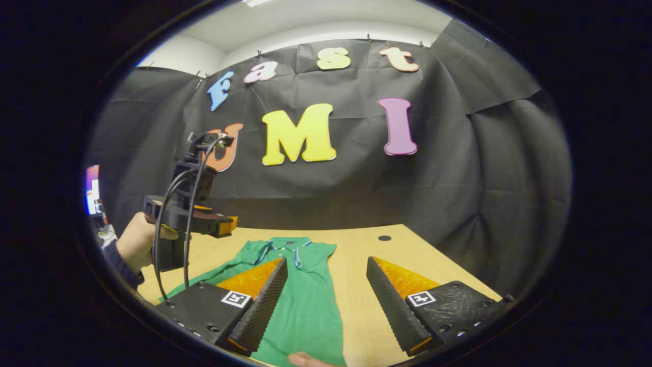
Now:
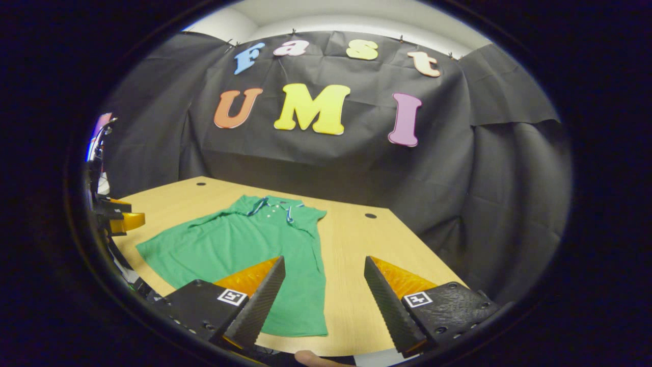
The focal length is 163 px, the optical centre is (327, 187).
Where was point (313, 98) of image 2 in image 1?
[295, 124]
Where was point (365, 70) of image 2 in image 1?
[343, 80]
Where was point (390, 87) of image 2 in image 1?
[373, 94]
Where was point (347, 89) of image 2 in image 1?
[329, 107]
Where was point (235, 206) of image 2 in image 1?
[240, 256]
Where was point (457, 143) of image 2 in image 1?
[457, 138]
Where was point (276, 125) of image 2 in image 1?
[265, 161]
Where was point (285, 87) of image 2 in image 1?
[264, 118]
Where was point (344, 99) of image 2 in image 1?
[328, 118]
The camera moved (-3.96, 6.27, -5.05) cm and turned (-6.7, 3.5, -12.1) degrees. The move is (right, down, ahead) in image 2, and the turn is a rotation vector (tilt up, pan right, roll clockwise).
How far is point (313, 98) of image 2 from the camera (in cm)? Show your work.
Same point in image 1: (295, 124)
Lens distortion: too large to triangulate
Depth ≈ 72.4 cm
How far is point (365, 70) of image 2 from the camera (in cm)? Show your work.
Same point in image 1: (343, 80)
Lens distortion: too large to triangulate
Depth ≈ 67.3 cm
